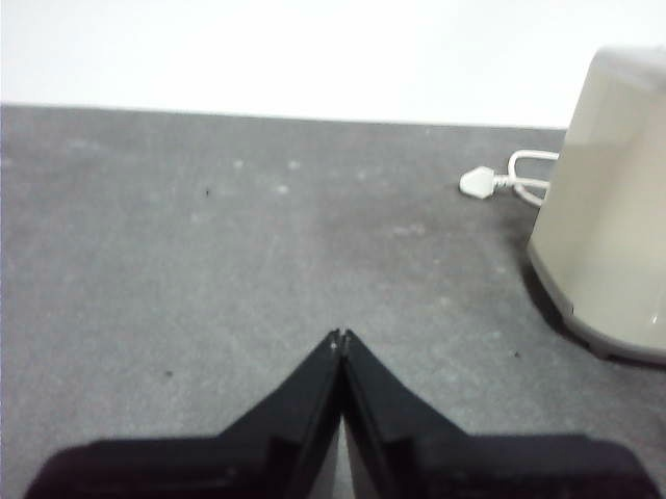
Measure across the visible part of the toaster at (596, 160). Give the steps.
Physical span ≈ 19.6 cm
Endpoints: (596, 52), (596, 349)
Span in pixels = 349 - 52 = 297 px
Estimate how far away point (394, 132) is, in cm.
69.3
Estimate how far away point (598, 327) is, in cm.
30.3
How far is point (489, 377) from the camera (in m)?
0.292
